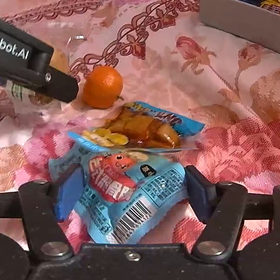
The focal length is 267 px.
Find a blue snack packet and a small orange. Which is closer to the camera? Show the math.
Blue snack packet: at (123, 190), depth: about 12.6 cm
Small orange: at (103, 87), depth: about 21.4 cm
Depths: 12.6 < 21.4
Closer: blue snack packet
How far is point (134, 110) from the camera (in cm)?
19.6
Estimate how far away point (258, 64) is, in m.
0.213
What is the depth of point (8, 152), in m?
0.171
